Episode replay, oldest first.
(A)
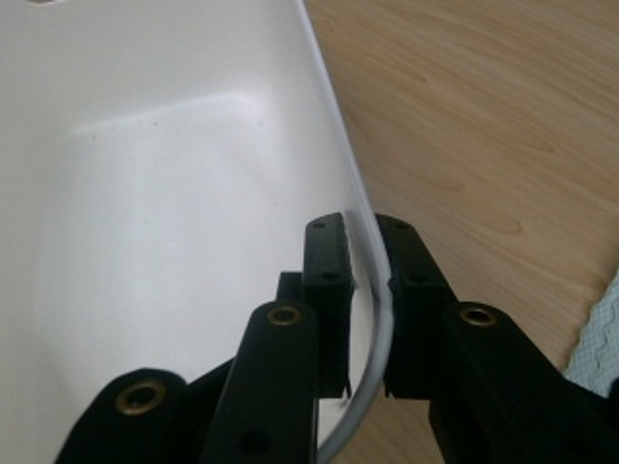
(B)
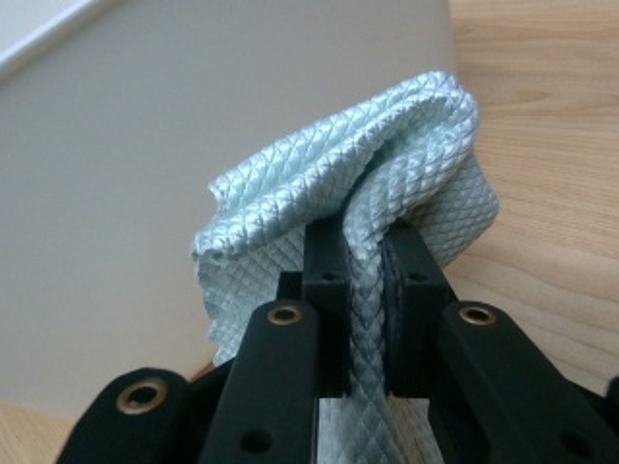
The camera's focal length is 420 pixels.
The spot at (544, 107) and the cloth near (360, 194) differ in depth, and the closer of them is the cloth near (360, 194).
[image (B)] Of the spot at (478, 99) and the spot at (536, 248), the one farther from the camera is the spot at (478, 99).
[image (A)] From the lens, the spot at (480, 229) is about 24.1 cm away.
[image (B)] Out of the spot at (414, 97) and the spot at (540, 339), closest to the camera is the spot at (414, 97).
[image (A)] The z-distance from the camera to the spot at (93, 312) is 23.5 cm.
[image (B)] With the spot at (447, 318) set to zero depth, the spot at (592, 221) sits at 10.5 cm.
